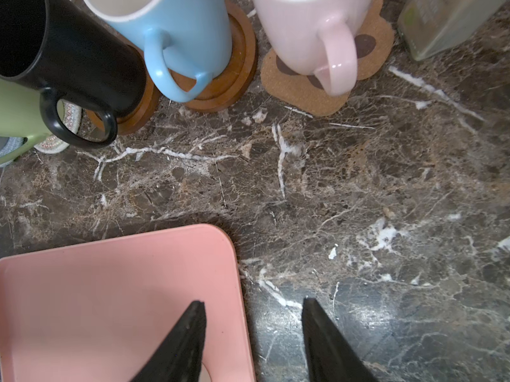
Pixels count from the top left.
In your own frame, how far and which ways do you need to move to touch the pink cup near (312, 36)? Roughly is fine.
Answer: right 37 mm, up 107 mm, forward 92 mm
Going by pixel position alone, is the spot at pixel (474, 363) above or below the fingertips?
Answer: below
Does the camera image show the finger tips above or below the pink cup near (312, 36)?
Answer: below
